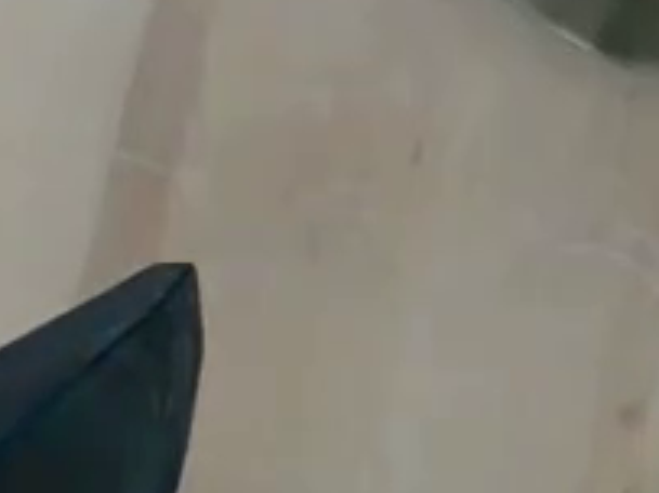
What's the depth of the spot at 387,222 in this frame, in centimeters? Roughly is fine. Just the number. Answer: 19
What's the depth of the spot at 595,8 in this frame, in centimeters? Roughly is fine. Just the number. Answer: 17
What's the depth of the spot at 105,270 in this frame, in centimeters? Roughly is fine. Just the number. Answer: 20
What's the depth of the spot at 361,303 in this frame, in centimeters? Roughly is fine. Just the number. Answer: 19
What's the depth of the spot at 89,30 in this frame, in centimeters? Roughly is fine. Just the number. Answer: 19
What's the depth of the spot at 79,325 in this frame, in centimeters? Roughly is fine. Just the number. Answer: 9
